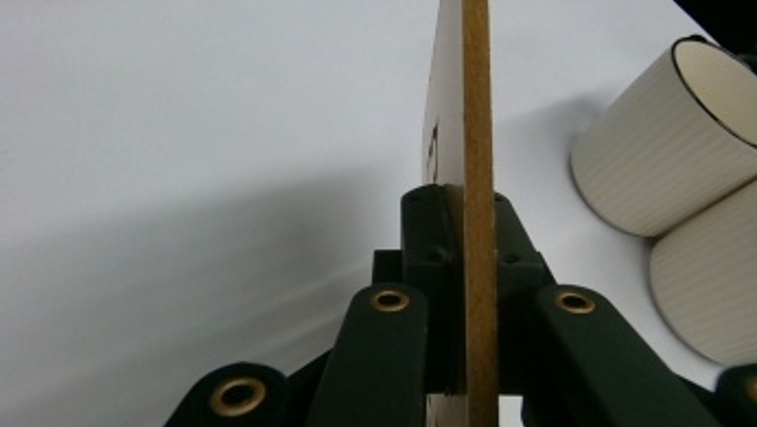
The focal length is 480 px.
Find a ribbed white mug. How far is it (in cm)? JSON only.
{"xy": [696, 130], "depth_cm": 24.1}
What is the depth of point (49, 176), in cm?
19.6
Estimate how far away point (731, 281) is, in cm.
24.1
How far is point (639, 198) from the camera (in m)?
0.281
